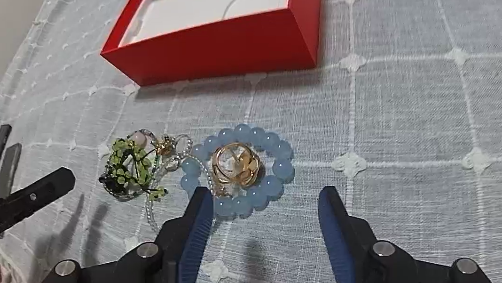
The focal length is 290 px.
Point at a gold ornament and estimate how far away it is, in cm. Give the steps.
Pixel: (237, 165)
Edges: (236, 142), (238, 187)
Apparent span = √((238 − 236)² + (187 − 142)²) = 45 px
Real span ≈ 2.9 cm
Depth = focal length × real span ÷ apparent span = 290 × 2.9 ÷ 45 = 18.7 cm
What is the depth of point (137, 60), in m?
0.222
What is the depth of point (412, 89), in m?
0.156
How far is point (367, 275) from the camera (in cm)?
6.8
